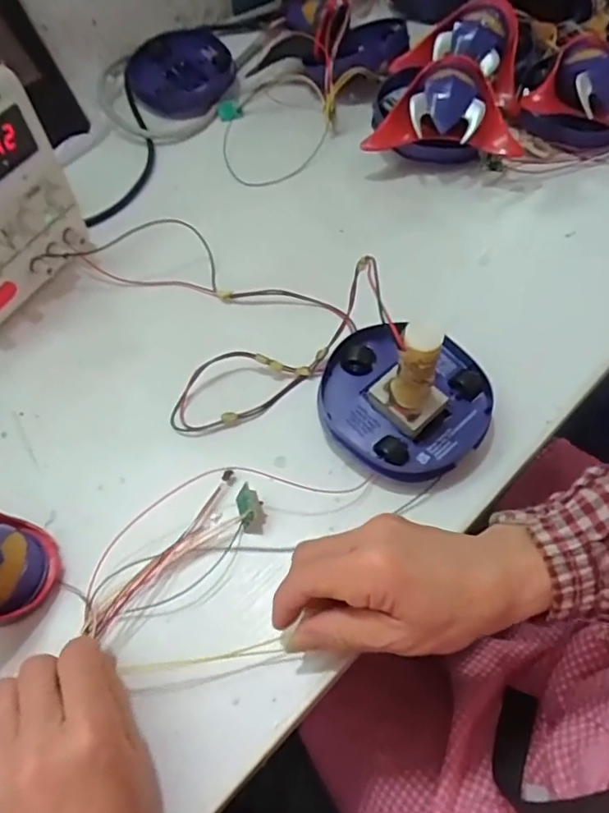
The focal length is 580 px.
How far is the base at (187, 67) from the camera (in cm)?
61.7
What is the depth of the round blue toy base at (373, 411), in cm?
38.7
